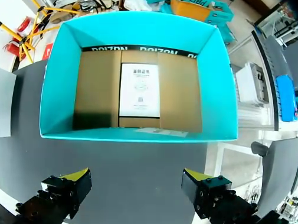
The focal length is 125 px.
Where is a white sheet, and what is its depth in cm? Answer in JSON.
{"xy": [140, 90], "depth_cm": 34.7}
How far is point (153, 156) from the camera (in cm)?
35.2
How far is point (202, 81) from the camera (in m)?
0.329
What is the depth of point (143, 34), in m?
0.262
